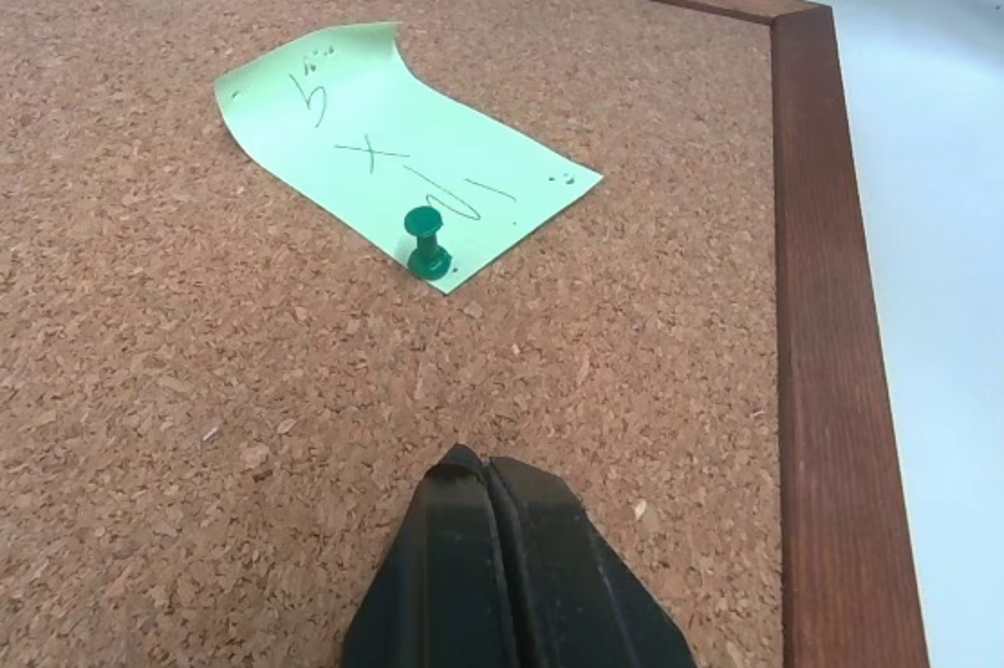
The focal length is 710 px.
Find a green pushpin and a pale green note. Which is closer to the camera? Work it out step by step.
Green pushpin: at (427, 244), depth ≈ 12.9 cm
Pale green note: at (389, 143), depth ≈ 15.8 cm
Compare the depths: 12.9 < 15.8
Answer: green pushpin
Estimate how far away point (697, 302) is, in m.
0.14
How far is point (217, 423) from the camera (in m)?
0.11
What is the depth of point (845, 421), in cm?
11.7
